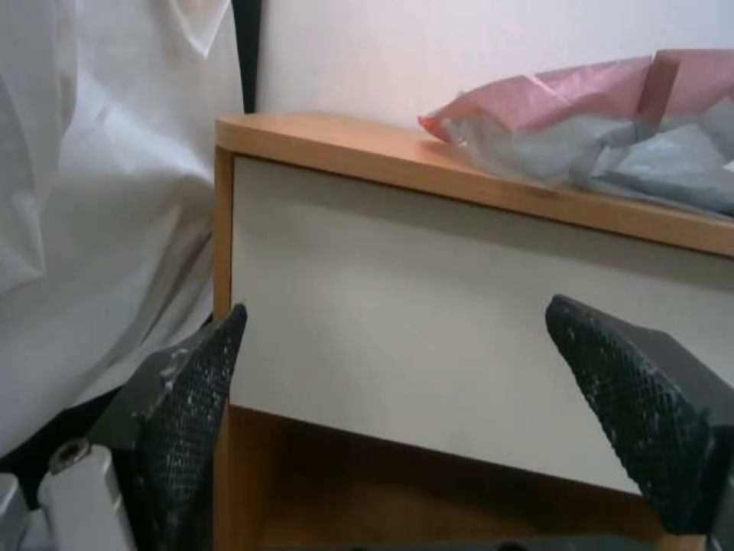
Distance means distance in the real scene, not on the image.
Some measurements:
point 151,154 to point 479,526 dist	53.6 cm
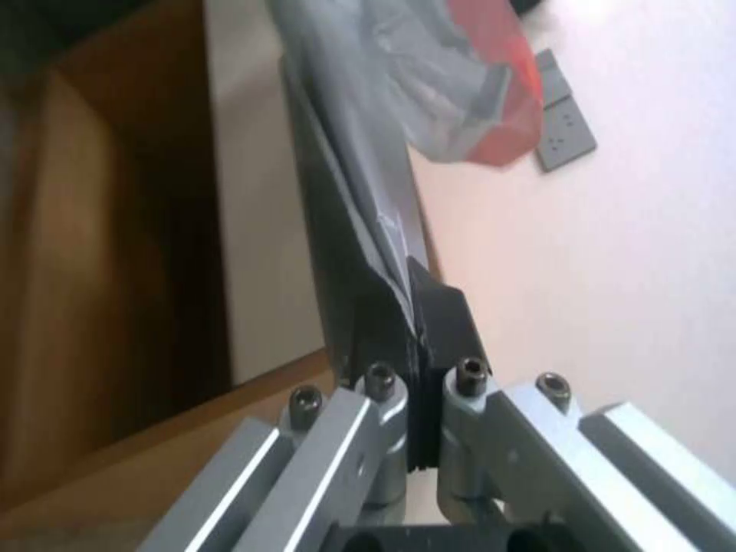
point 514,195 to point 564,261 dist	11.3 cm
